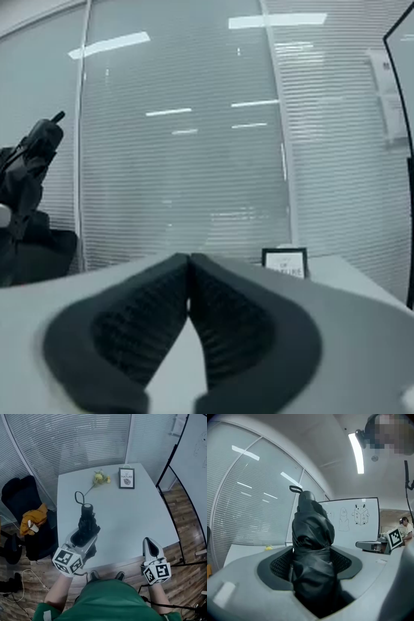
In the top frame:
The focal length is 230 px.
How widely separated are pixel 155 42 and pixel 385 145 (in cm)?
135.2

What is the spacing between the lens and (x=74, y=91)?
109.7 centimetres

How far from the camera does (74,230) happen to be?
1.203 metres

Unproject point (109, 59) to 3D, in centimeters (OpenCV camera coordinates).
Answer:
(-57.2, -82.8, 104.7)

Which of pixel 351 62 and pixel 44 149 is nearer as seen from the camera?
pixel 44 149

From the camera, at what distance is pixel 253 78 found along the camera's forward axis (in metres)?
0.982

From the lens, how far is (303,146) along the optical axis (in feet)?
3.324

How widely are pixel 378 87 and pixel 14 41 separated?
8.417 feet

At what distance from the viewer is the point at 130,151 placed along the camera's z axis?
3.618 feet

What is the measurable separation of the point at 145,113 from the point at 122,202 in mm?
480

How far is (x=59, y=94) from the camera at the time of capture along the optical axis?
1.111m

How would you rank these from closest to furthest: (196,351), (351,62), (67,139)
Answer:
(196,351)
(351,62)
(67,139)

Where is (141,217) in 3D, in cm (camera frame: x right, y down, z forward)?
(-33.2, 6.1, 114.4)

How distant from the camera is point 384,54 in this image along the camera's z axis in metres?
0.881

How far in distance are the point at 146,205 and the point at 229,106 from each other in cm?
64.4

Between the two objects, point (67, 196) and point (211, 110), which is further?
point (67, 196)

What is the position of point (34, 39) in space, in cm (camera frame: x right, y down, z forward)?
(-129.9, -115.1, 109.1)

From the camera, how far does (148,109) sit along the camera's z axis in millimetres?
1061

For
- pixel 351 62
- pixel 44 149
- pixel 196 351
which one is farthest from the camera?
pixel 351 62

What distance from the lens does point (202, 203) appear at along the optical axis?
1.097 metres

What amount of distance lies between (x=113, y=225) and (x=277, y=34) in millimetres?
1347

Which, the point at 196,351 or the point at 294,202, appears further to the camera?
the point at 294,202

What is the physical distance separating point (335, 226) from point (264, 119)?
2.017 feet
